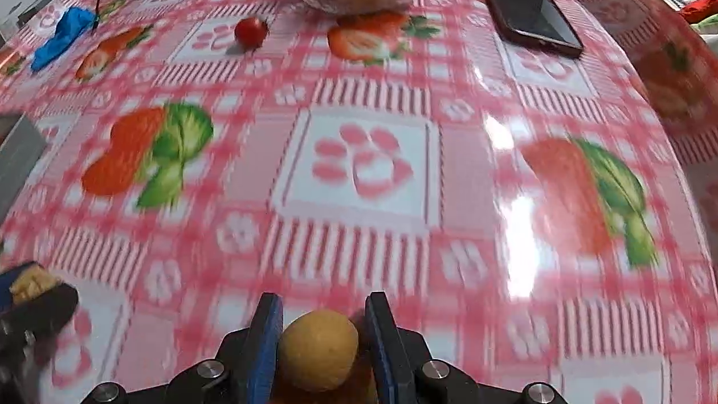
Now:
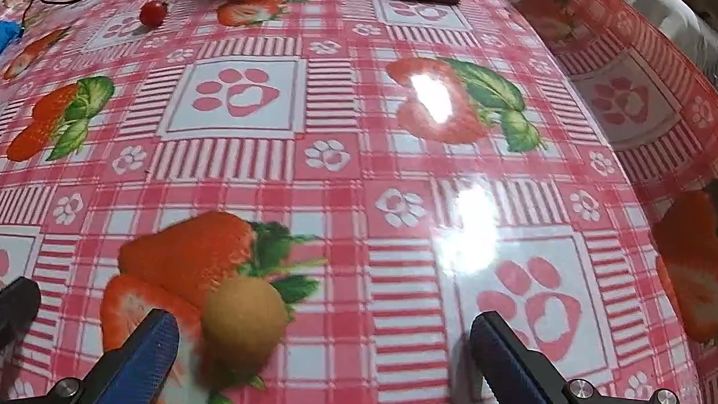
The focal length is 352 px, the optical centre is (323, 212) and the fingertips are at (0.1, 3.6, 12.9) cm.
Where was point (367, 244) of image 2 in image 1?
[493, 375]
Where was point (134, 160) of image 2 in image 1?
[243, 237]
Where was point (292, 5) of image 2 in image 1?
[413, 41]
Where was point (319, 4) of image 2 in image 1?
[443, 44]
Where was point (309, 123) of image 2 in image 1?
[445, 218]
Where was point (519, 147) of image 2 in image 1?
[636, 261]
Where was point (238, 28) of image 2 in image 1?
[356, 65]
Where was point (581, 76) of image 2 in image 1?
[693, 166]
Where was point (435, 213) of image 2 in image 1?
[557, 342]
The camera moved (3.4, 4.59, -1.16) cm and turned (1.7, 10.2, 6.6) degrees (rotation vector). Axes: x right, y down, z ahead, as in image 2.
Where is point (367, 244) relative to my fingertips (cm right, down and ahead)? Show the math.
Match in image 1: (493, 375)
Lens distortion: too large to triangulate
Depth by eye: about 13.1 cm
Right of the camera = (x - centre x) * depth / focal length = (367 - 323) * 13.1 / 352 = 1.6 cm
Down from the camera = (y - centre y) * depth / focal length = (244 - 212) * 13.1 / 352 = 1.2 cm
From the fingertips = (right, down, depth) - fingertips = (1.6, 1.2, 13.1) - (0.1, 3.6, 12.9) = (1.5, -2.4, 0.2) cm
Between the fingers? no
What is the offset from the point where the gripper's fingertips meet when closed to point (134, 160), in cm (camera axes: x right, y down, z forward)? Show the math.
Match in image 1: (243, 237)
Lens distortion: large, but it mostly cancels out here
With the camera's turn undone = (243, 237) rotated by (-1.7, -10.2, -6.6) degrees = (178, 263)
Shift in y = 263 - 160 = 103 px
Pixels from centre = 263 - 212 = 51 px
Depth = (focal length * move down - pixels from centre * move ahead) / shift = (352 * 4.59 - 51 * (-1.16)) / 103 = (1615.68 - (-59.16)) / 103 = 1674.84 / 103 = 16.3 cm
Right of the camera: about -9.9 cm
Down from the camera: about -2.7 cm
From the fingertips = (right, down, depth) - fingertips = (-9.9, -2.7, 16.3) - (0.1, 3.6, 12.9) = (-10.0, -6.3, 3.4) cm
Between the fingers? no
